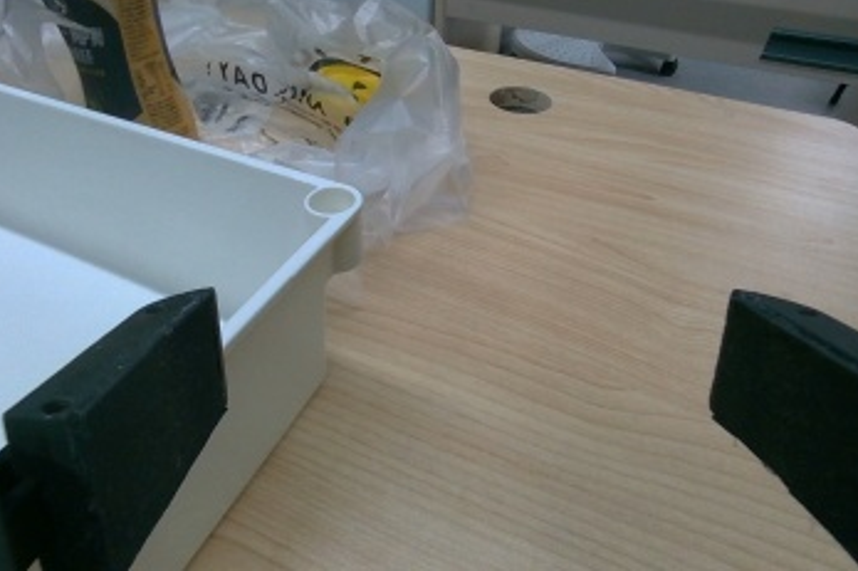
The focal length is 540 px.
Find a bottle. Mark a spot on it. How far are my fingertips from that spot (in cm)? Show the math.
Where the fingertips would meet: at (461, 305), depth ≈ 11.2 cm
Bottle: at (117, 45), depth ≈ 28.7 cm
Forward = object depth − fingertip depth = 28.7 − 11.2 = 17.5 cm
Right of the fingertips ≈ -17.1 cm
Down from the fingertips ≈ -12.9 cm
Distance = √(forward² + right² + down²) = √(17.5² + (-17.1)² + (-12.9)²) = 27.7 cm
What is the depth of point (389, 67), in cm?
27.2
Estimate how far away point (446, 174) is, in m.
0.291
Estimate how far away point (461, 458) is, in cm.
19.9
